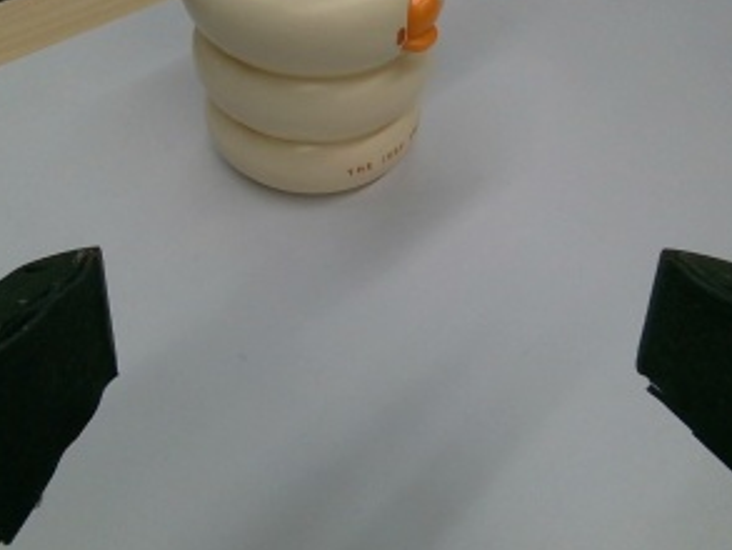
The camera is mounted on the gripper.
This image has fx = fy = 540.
> Which sits in front relative to the camera, point 498,188 or point 53,326? Tell me briefly.
The nearer one is point 53,326.
> Which of point 573,401 or point 578,201 is the shorter distance from the camera? Tell me briefly.
That would be point 573,401.
> From where the camera stands, is point 138,428 or point 518,296 closer? Tell me briefly.
That's point 138,428.
> For the log: distance between point 138,428 and point 116,493? Tell me briefly.
I'd say 2.2 centimetres.
> How much distance separates the camera from point 116,493? Tell me briefly.
I'd say 17.7 centimetres.
> If I drew a straight line from point 53,326 to point 518,296, how long would it be? Tell me briefly.
About 19.4 centimetres, straight-line.
